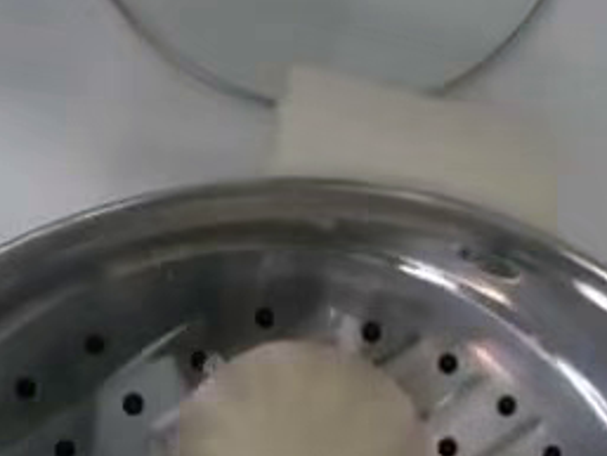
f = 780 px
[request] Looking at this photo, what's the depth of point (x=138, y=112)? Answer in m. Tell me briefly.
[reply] 0.411 metres or so.
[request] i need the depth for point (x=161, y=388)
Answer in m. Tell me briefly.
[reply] Point (x=161, y=388) sits about 0.259 metres away.
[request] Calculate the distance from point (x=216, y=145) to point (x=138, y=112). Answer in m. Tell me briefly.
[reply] I'd say 0.043 metres.
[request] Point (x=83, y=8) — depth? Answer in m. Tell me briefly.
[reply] Roughly 0.417 metres.
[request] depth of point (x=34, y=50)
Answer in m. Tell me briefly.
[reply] Close to 0.410 metres.
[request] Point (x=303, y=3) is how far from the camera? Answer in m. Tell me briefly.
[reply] Close to 0.429 metres.
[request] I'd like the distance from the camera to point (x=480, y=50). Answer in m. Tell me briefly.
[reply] Its depth is about 0.437 metres.
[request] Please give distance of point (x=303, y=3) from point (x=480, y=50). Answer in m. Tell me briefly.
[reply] Around 0.099 metres, point to point.
